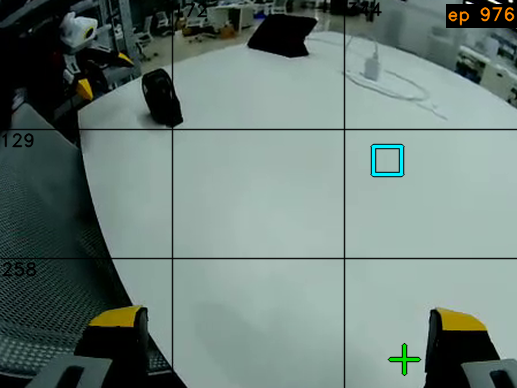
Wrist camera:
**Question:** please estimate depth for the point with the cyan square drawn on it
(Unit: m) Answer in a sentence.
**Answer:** I'd say 0.279m.

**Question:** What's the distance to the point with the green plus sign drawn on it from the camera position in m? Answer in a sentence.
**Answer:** The camera is 0.132m from the point with the green plus sign drawn on it.

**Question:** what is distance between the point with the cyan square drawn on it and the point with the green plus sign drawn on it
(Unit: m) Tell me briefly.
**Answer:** Straight line: 0.235m.

